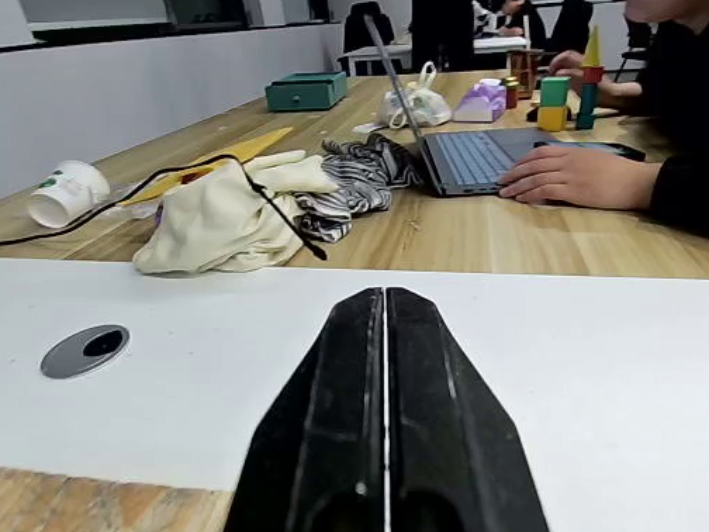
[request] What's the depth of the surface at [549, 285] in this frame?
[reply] 36.2 cm
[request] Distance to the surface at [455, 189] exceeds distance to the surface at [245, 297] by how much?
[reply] 18.8 cm
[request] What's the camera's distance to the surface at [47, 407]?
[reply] 29.3 cm
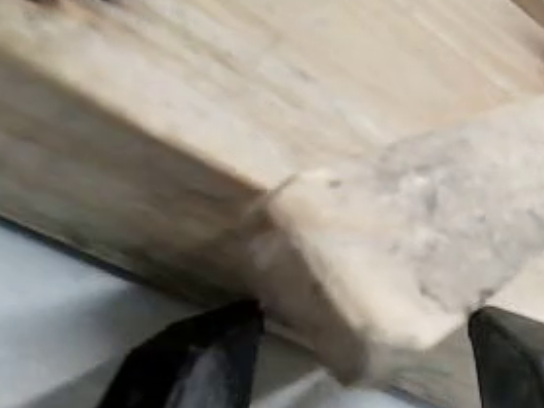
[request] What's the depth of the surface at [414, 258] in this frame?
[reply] 7.0 cm
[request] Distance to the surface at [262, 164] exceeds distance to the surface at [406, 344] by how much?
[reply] 2.2 cm
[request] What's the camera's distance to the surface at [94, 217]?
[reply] 9.4 cm
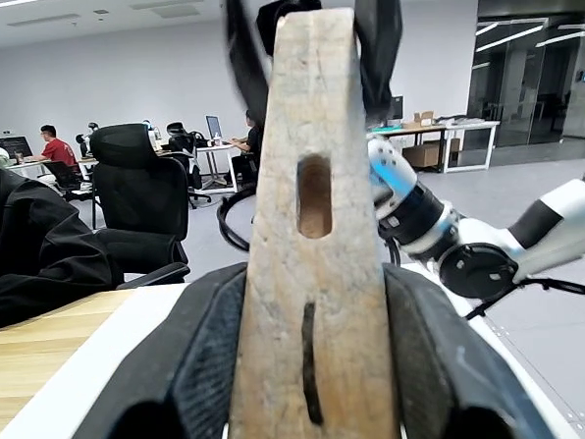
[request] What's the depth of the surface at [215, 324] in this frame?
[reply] 6.5 cm
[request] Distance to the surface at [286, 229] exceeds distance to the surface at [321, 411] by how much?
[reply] 2.1 cm
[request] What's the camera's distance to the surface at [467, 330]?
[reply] 5.7 cm
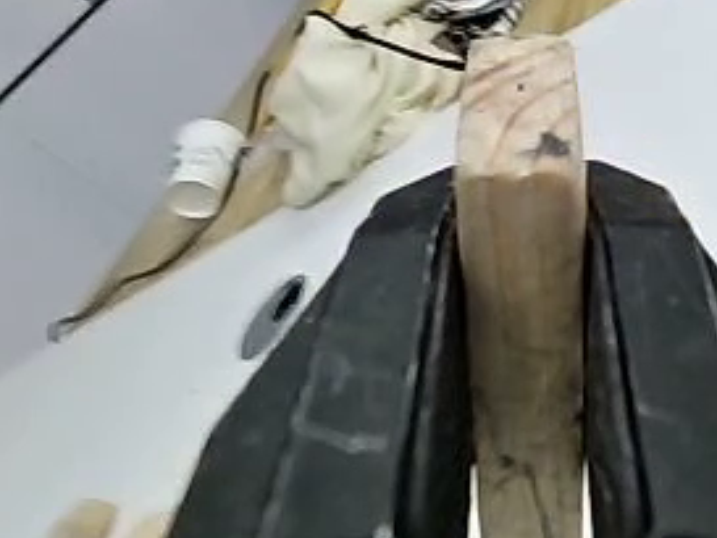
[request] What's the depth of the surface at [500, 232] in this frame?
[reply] 7.6 cm
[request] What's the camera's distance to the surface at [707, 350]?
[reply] 6.2 cm
